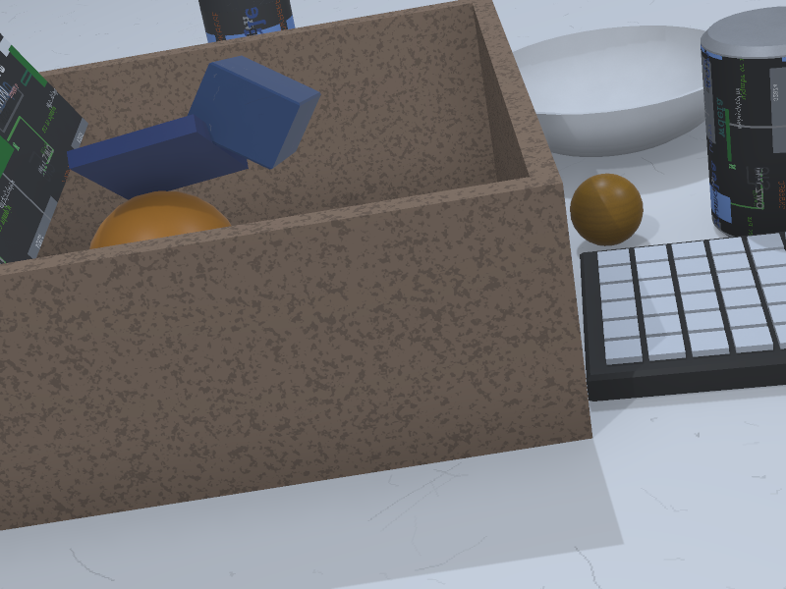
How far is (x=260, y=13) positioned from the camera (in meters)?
0.892

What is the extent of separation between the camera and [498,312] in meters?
0.557

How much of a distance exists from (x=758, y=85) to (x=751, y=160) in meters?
0.041

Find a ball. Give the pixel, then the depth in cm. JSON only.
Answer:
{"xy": [606, 209], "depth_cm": 72.6}

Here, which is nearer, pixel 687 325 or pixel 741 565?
pixel 741 565

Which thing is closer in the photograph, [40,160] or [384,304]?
[384,304]

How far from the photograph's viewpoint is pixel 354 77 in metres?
0.809

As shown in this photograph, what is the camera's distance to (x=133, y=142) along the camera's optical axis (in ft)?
2.131

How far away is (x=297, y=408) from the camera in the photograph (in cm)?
57.4

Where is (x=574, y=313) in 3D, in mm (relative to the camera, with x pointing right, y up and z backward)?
(74, -8, -558)

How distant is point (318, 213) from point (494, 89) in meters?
0.189

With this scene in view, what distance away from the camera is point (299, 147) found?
2.715 ft

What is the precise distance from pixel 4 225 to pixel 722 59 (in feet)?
1.180

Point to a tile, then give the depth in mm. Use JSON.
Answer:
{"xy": [155, 159], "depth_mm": 667}

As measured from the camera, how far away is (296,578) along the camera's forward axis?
0.533m

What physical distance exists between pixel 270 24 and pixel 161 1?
0.603m

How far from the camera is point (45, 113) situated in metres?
0.741

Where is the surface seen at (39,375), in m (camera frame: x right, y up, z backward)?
(-0.146, -0.034, -0.563)

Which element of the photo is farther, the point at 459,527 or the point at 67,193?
the point at 67,193
